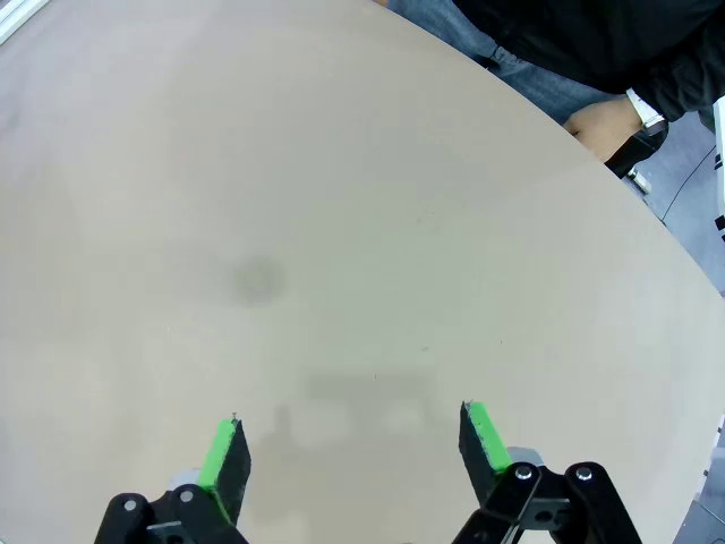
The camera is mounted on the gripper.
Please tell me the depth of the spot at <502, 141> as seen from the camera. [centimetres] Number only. 29.8
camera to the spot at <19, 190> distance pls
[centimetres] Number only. 23.6
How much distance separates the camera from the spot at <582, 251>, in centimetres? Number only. 29.3
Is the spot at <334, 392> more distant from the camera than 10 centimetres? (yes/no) Yes.
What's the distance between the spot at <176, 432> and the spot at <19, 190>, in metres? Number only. 0.226
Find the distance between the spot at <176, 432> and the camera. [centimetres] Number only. 23.1
